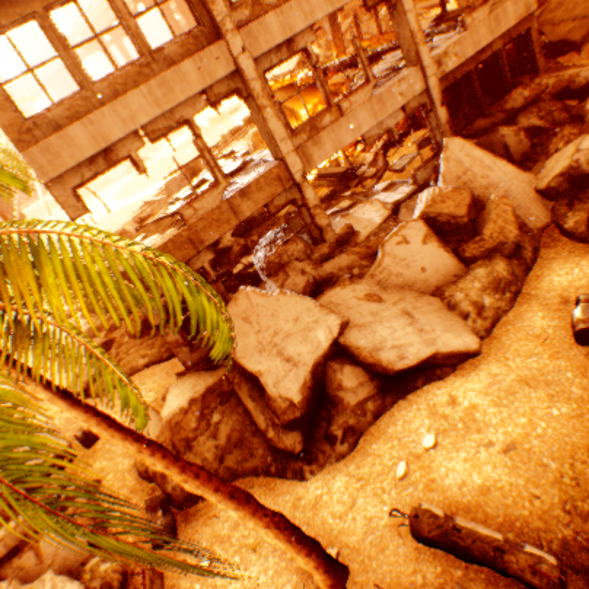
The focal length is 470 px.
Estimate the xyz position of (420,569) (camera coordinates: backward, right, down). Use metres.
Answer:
(-7.15, 1.79, 3.89)

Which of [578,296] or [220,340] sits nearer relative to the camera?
[220,340]

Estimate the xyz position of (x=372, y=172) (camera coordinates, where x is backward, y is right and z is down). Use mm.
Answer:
(-16705, 2807, -4473)

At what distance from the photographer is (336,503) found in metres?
8.50

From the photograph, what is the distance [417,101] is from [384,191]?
285cm

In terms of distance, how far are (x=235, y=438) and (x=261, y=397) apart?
1.14 m

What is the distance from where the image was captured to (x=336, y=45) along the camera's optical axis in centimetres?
2225

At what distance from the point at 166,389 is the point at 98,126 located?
7.37m

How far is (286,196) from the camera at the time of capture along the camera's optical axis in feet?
38.1

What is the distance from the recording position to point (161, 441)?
36.2 feet

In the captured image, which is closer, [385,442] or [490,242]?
[385,442]

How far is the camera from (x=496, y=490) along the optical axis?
7269 mm

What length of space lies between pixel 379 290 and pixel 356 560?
17.9 ft

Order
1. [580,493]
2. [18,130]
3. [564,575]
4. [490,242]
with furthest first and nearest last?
[490,242] > [18,130] > [580,493] > [564,575]

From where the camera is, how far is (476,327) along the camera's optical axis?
9.76 m

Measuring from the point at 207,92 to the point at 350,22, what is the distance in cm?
3880

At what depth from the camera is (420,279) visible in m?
11.0

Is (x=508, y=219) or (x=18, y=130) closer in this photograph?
(x=18, y=130)

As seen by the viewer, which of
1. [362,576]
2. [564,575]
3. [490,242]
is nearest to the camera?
[564,575]

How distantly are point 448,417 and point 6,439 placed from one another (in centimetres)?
705

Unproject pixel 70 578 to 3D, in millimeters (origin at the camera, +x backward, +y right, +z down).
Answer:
(-9128, -4225, 5277)

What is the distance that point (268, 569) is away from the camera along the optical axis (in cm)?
833

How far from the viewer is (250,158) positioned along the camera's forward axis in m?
12.7
